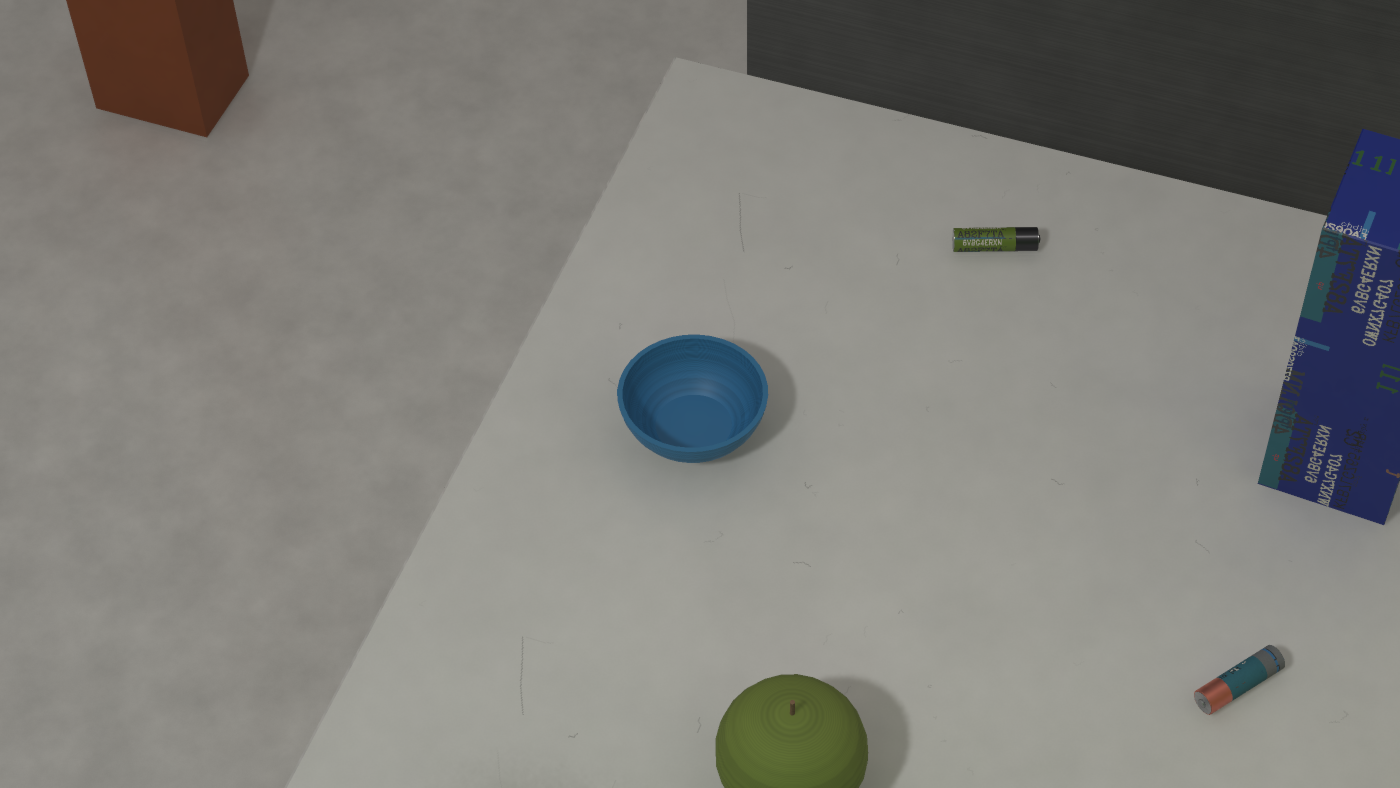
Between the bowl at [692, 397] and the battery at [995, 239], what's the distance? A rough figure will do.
Around 0.2 m
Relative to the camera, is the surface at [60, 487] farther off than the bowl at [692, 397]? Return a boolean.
True
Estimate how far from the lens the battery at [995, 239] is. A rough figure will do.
Around 1.5 m
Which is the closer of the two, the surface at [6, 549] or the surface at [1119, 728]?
The surface at [1119, 728]
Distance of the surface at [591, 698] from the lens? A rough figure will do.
Around 1.3 m
